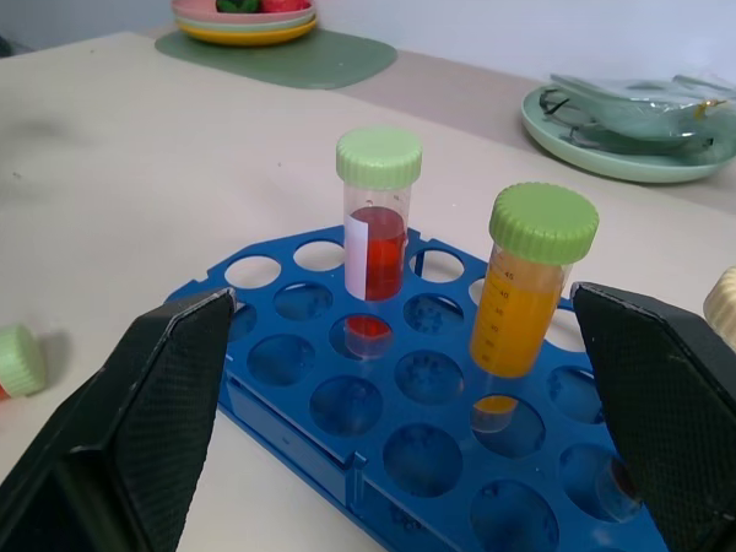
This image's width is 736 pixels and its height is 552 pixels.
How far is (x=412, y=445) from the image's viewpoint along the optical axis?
17.7 centimetres

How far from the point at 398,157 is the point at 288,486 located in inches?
5.64

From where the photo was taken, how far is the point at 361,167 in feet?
0.60

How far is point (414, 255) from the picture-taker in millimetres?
258

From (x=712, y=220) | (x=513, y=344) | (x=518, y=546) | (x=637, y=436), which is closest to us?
(x=637, y=436)

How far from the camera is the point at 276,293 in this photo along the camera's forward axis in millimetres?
230

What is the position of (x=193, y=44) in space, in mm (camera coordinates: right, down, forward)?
(-248, -328, 673)

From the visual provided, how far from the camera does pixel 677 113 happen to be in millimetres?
395

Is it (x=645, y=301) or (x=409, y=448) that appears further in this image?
(x=409, y=448)

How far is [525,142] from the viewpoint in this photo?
1.535 ft

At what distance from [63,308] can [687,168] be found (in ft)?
1.52

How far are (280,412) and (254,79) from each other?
50.0 cm

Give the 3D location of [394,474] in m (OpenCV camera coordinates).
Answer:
(0.009, 0.068, 0.166)

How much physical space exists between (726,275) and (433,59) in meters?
0.59

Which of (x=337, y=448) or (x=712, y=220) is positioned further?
(x=712, y=220)

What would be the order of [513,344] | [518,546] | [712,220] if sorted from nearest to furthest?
[518,546] → [513,344] → [712,220]

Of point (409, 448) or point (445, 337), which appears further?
point (445, 337)

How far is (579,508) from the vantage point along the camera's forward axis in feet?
0.50

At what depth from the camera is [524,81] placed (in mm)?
599

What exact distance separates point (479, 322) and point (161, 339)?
143 millimetres

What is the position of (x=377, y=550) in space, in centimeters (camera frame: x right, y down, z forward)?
(0.3, 10.7, 18.8)

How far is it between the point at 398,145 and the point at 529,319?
0.08 meters

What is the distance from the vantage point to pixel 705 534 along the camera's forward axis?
64mm
